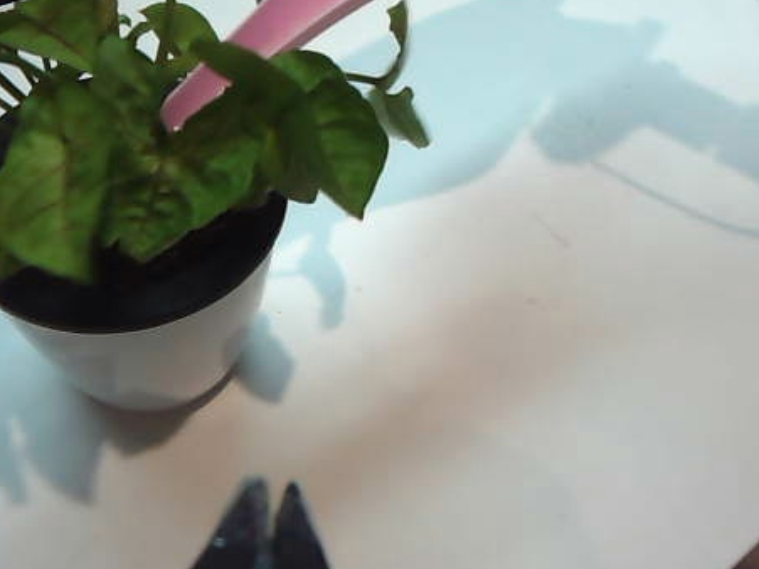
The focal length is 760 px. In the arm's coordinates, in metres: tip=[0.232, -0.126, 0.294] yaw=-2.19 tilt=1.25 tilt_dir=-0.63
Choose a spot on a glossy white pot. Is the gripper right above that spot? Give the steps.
Glossy white pot: at (142, 356)
Where the gripper would land: below the image
Gap right in the image ~ -0.067 m
Gap up in the image ~ 0.124 m
Image right, in the arm's axes = (cos(yaw), sin(yaw)) = (cos(-2.19), sin(-2.19)) = (-0.580, -0.814)
Image up, in the arm's axes = (-sin(yaw), cos(yaw)) = (0.814, -0.580)
Move = gap right * image right + gap up * image up = -0.067 * (-0.580, -0.814) + 0.124 * (0.814, -0.580) = (0.140, -0.017) m
Goal = tip + move = (0.232, -0.126) + (0.140, -0.017) = (0.372, -0.143) m
Length of the move = sqrt(0.140**2 + (-0.017)**2) = 0.141 m
Lined up (within 0.02 m)? 0.141 >= 0.02, so no
